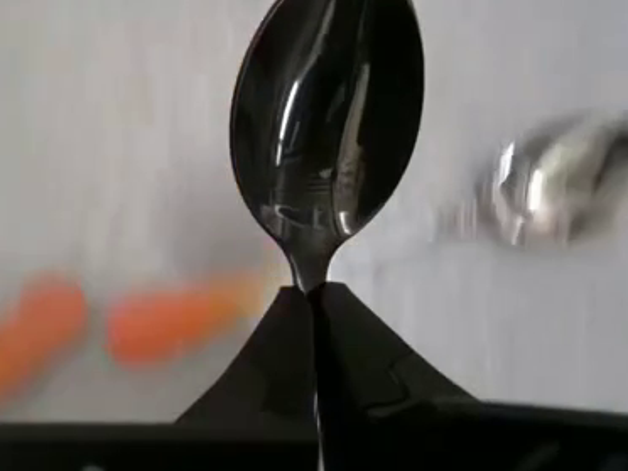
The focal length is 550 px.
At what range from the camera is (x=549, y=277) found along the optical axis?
177 millimetres

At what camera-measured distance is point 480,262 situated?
173 mm

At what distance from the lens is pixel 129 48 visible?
165 millimetres

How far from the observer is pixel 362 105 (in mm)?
112

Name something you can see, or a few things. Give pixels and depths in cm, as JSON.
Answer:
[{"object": "dark spoon", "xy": [326, 112], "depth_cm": 11.0}]

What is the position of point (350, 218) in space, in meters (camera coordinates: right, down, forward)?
(0.007, -0.004, 0.114)

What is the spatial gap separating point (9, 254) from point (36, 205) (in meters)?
0.016

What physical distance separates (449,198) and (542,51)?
2.65 inches

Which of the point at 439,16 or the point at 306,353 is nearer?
the point at 306,353

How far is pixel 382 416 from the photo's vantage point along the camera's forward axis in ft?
0.203

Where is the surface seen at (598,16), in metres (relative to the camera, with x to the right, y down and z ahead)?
(0.101, -0.079, 0.206)

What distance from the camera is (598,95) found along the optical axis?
19.8 centimetres

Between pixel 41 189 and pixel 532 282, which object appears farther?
pixel 532 282

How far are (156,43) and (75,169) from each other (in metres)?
0.049

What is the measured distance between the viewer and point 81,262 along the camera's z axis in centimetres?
14.6

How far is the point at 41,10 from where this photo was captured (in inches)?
6.34

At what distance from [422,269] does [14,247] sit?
118 millimetres

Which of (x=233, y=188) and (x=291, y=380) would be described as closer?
(x=291, y=380)
